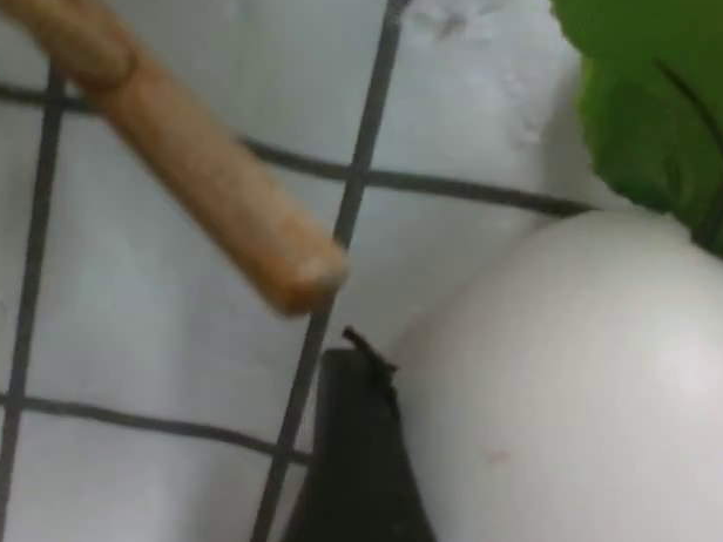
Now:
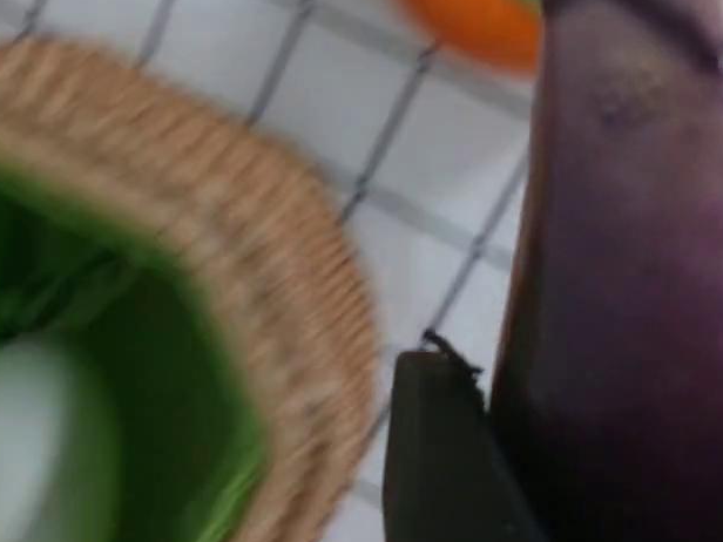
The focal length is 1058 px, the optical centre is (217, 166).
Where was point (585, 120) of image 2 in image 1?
moved
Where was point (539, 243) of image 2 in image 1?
on the gripper
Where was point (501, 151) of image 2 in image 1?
out of view
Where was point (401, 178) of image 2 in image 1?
out of view
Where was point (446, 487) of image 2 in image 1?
on the gripper
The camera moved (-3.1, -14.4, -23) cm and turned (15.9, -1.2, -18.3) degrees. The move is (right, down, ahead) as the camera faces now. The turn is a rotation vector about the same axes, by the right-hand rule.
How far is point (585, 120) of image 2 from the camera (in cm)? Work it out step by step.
In image 1: it moved, so can't triangulate
Depth by eye ≈ 8.9 cm
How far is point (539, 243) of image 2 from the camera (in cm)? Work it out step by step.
In image 1: it moves with the camera, so can't triangulate
Depth by eye ≈ 9.4 cm
